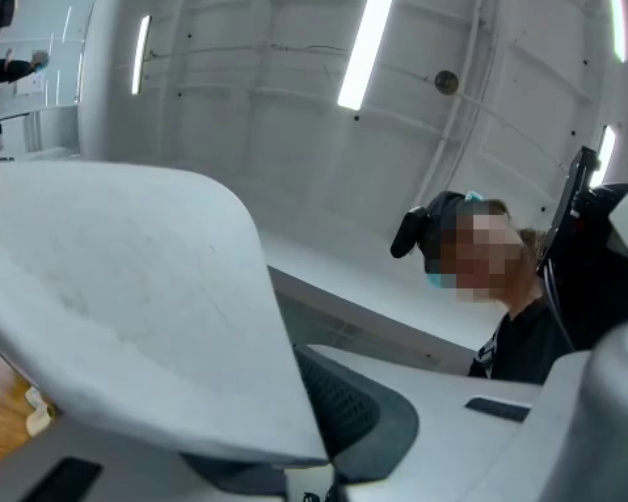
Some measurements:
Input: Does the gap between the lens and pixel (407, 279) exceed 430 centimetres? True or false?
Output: False.
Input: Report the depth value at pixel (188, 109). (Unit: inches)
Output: About 95.8 inches.
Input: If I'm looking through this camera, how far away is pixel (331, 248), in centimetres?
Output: 205.2 centimetres from the camera.
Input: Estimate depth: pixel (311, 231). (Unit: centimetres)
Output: Maybe 224.0 centimetres.
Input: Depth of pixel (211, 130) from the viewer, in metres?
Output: I'd estimate 2.542 metres.
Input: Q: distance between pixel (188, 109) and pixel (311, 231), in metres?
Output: The distance is about 2.910 metres.
